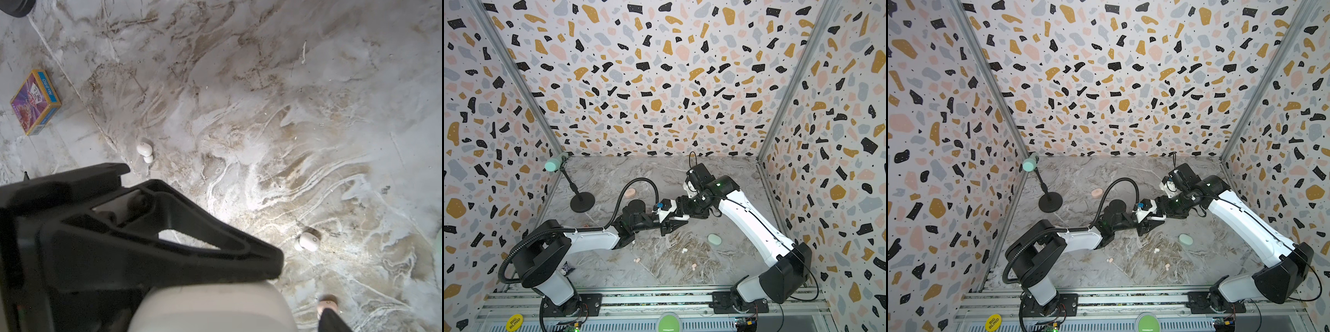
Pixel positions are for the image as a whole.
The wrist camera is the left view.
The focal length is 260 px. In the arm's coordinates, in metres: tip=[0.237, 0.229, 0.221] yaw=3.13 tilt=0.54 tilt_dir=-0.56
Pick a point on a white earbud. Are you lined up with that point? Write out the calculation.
White earbud: at (308, 240)
Going straight down, the gripper lands at: (223, 323)
Offset right in the image ~ 0.001 m
Offset up in the image ~ -0.048 m (as if seen from straight overhead; perspective puts the point's pixel above the landing spot)
Image right, in the arm's axes = (cos(yaw), sin(yaw)) = (cos(3.13), sin(3.13)) = (-1.000, 0.012)
Image up, in the arm's axes = (-sin(yaw), cos(yaw)) = (-0.012, -1.000)
Move = offset right * image right + offset up * image up = 0.001 * (-1.000, 0.012) + (-0.048) * (-0.012, -1.000) = (0.000, 0.048) m
Goal = tip + move = (0.237, 0.229) + (0.000, 0.048) = (0.237, 0.277) m
Length of the move = sqrt(0.000**2 + 0.048**2) = 0.048 m
Lined up (within 0.02 m)? 0.048 >= 0.02, so no
